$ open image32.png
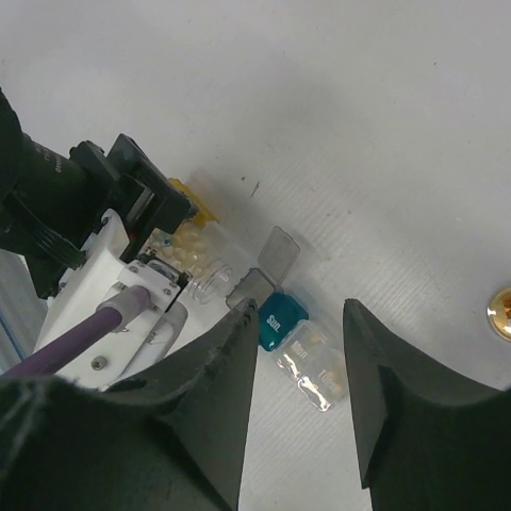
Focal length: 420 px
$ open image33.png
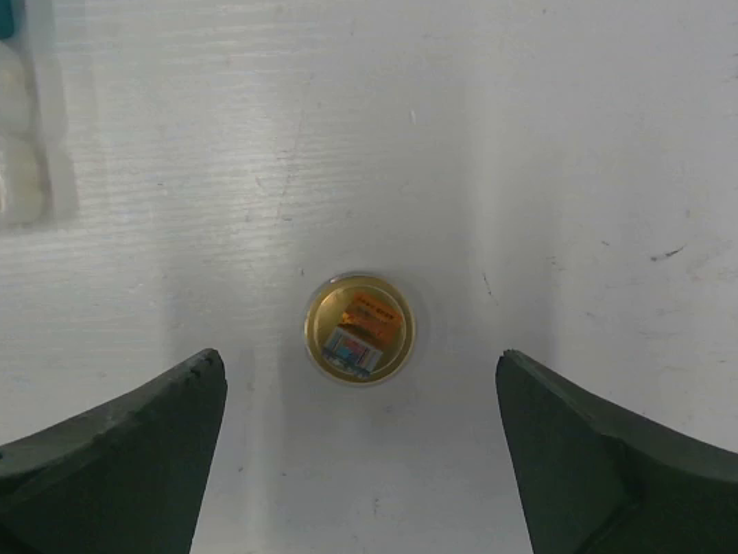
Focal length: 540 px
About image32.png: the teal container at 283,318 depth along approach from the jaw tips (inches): 3.1
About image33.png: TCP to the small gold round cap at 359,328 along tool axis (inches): 0.9
